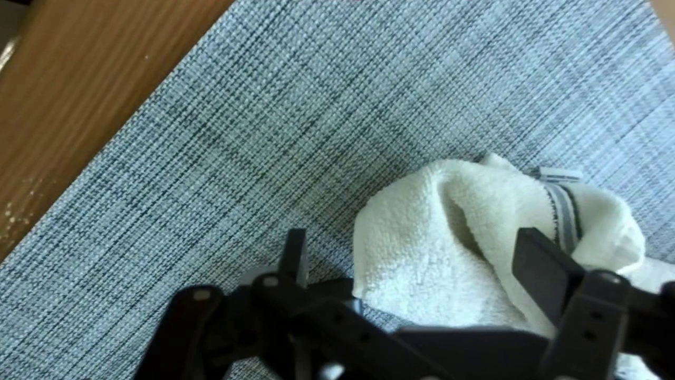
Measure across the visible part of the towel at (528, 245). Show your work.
Real size: about 13.7 cm
Opposite edges: (354, 229), (644, 257)
Apparent size = sqrt((644 - 354)^2 + (257 - 229)^2) = 291 px
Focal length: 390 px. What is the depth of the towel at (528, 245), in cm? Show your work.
Depth = focal length * real size / apparent size = 390 * 13.7 / 291 = 18.4 cm
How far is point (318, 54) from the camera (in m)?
0.197
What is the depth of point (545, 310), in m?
0.137
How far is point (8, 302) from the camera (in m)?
0.211
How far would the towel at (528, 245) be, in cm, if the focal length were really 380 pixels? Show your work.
Depth = focal length * real size / apparent size = 380 * 13.7 / 291 = 17.9 cm
